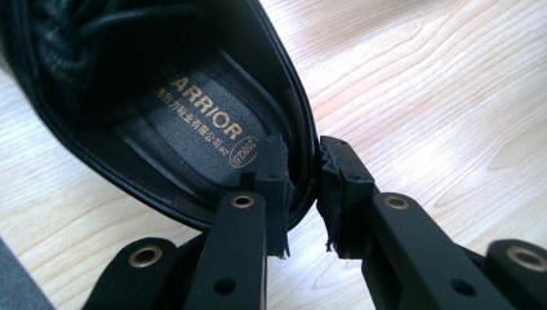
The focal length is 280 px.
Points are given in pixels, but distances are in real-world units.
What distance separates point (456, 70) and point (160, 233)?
250 millimetres

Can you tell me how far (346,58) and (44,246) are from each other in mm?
230

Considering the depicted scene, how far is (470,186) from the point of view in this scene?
230 mm

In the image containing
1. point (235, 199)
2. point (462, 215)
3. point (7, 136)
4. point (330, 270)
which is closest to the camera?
point (235, 199)

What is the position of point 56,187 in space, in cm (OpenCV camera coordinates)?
(-13.1, 2.0, 16.8)

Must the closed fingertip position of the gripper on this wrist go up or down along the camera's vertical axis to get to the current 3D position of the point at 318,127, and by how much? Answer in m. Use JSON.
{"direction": "up", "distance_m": 0.022}

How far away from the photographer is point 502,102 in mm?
231

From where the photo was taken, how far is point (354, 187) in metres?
0.08

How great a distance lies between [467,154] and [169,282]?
0.820 ft

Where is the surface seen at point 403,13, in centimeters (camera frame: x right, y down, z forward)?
(9.6, -10.5, 20.6)

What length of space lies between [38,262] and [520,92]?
14.83 inches

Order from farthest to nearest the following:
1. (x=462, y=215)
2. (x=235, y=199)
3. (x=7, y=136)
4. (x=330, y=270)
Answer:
(x=462, y=215) > (x=330, y=270) > (x=7, y=136) > (x=235, y=199)

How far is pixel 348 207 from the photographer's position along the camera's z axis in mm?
82

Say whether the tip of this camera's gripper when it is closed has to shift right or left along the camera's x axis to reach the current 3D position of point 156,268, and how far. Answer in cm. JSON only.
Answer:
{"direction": "left", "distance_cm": 3.3}

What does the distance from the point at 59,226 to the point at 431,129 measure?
267 millimetres

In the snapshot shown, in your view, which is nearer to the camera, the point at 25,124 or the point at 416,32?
the point at 25,124

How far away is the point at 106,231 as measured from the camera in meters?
0.17

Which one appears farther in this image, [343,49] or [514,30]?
[514,30]

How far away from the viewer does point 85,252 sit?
0.570 feet

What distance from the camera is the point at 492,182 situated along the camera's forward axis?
235mm

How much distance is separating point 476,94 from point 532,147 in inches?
2.97

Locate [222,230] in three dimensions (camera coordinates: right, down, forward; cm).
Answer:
(-1.2, 1.7, 6.5)

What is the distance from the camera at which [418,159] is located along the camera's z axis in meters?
0.22

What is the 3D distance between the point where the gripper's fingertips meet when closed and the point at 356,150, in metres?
0.11

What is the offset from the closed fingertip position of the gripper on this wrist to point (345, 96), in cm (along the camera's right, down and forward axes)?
(4.1, -4.4, 8.9)

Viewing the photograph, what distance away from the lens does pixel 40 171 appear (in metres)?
0.17
